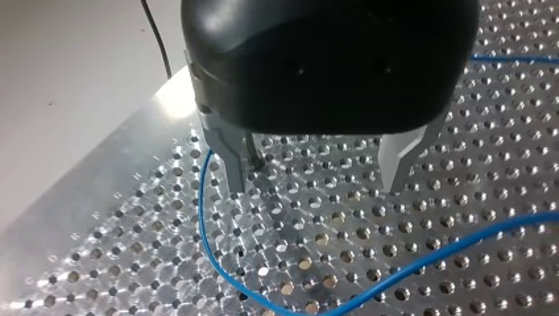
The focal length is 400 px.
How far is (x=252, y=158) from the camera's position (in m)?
0.301

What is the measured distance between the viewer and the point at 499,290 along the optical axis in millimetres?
246

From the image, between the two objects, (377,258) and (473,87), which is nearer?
(377,258)

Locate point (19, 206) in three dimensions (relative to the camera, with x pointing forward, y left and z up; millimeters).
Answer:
(306, 202, -27)

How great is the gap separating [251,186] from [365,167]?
8.6 cm

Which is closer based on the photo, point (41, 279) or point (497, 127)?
point (41, 279)

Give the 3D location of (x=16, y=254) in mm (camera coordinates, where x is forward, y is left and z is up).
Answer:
(283, 189, -60)

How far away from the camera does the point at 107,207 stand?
0.971ft

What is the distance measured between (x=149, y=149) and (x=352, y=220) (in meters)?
0.168

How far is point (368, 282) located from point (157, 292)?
0.449 ft

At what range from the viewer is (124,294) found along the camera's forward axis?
0.264m

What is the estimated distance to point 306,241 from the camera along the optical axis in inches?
10.69

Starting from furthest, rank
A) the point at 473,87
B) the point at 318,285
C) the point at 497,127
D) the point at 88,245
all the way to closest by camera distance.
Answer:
the point at 473,87, the point at 497,127, the point at 88,245, the point at 318,285

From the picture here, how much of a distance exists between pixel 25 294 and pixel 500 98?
1.228 feet

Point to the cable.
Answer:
(203,217)

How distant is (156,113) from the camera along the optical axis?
0.336m

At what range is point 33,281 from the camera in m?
0.273

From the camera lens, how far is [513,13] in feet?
1.189
